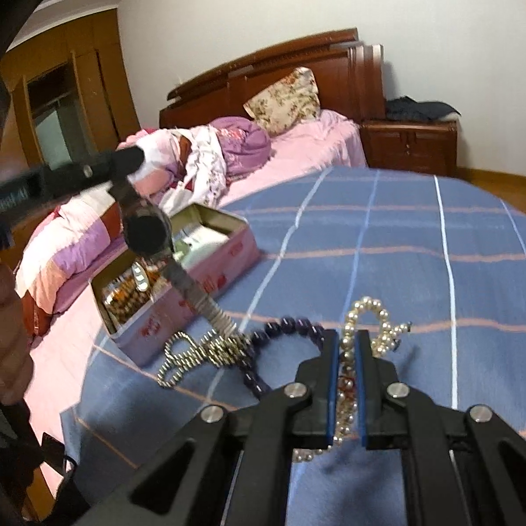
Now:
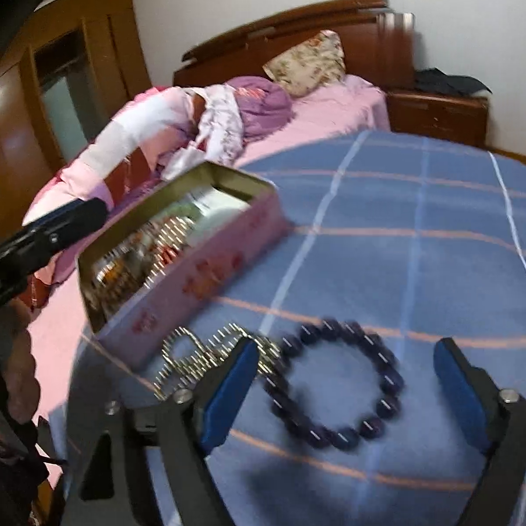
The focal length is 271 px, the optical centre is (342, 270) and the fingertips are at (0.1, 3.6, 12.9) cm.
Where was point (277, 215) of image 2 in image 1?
[251, 245]
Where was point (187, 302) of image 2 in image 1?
[183, 312]
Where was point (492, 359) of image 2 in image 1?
[413, 341]
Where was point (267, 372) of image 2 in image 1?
[243, 356]
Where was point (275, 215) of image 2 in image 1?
[249, 245]
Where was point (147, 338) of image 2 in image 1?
[152, 341]
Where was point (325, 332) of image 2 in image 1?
[284, 327]
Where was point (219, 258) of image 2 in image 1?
[207, 280]
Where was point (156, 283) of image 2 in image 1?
[158, 298]
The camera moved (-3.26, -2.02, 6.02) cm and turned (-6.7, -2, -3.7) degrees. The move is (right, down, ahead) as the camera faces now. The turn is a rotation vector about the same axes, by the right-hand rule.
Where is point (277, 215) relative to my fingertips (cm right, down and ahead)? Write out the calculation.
Match in image 1: (251, 245)
Lens distortion: too large to triangulate
Estimated depth: about 23.4 cm
Right of the camera: about -5.8 cm
Down from the camera: about -4.9 cm
Offset = (right, down, depth) - fingertips = (-5.8, -4.9, 23.4) - (0.1, 3.6, 12.9) = (-5.9, -8.5, 10.5) cm
Would closing now pinch that exact spot? no
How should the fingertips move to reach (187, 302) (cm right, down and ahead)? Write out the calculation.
Match in image 1: (183, 312)
Lens distortion: too large to triangulate
Estimated depth: about 18.7 cm
Right of the camera: about -12.2 cm
Down from the camera: about 2.5 cm
Offset = (right, down, depth) - fingertips = (-12.2, 2.5, 18.7) - (0.1, 3.6, 12.9) = (-12.3, -1.1, 5.8) cm
Would closing now pinch that exact spot? no
